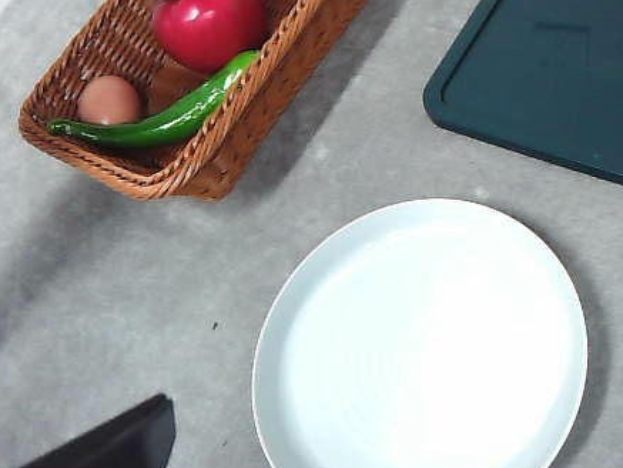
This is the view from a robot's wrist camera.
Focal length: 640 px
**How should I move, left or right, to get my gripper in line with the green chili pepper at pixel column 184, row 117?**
Left.

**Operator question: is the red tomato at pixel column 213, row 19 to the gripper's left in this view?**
Yes.

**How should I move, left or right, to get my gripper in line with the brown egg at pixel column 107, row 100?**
Left.

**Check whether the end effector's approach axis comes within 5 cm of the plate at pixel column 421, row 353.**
No.

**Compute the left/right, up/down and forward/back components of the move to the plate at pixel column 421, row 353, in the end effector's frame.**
0.6 cm to the right; 10.3 cm down; 20.5 cm forward.

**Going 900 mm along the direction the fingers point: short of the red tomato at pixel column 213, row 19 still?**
No.

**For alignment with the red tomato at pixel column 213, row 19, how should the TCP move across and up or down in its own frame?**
14.0 cm to the left; 6.5 cm up.

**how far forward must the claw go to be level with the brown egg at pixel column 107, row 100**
Around 38.7 cm.

